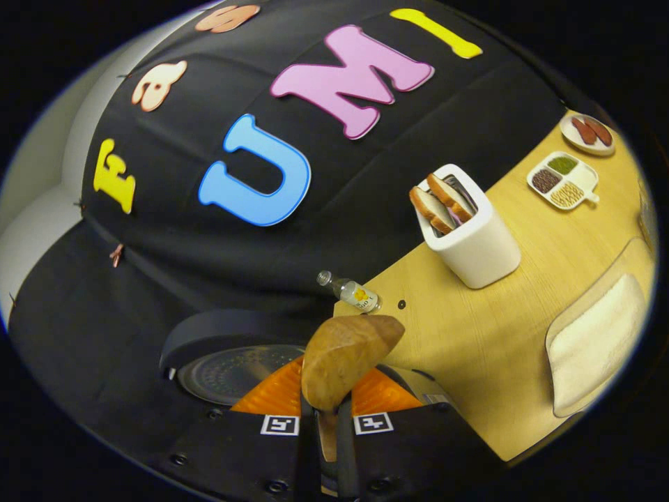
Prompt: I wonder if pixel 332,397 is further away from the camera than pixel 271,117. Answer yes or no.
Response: No

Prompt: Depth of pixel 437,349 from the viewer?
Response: 371 mm from the camera.

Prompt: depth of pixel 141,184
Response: It's about 486 mm away.

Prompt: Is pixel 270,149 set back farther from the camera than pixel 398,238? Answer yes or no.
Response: No

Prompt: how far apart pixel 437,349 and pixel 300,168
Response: About 570 mm, straight-line.

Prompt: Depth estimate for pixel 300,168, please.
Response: Close to 533 mm.

